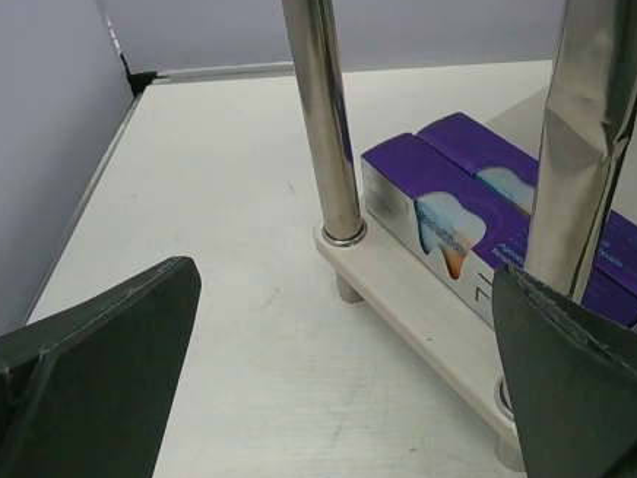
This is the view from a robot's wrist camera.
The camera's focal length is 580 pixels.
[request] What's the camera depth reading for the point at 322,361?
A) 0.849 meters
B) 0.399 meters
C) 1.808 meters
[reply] B)
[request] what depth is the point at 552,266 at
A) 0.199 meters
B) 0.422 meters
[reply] A)
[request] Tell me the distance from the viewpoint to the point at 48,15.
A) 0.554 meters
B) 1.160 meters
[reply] A)
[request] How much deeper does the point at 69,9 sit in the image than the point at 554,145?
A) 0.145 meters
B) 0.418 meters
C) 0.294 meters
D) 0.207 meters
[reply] B)
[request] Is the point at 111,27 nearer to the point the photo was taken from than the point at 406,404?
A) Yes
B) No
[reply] B)
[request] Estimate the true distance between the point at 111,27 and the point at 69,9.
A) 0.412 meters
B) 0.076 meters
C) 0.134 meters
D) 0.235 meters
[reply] B)
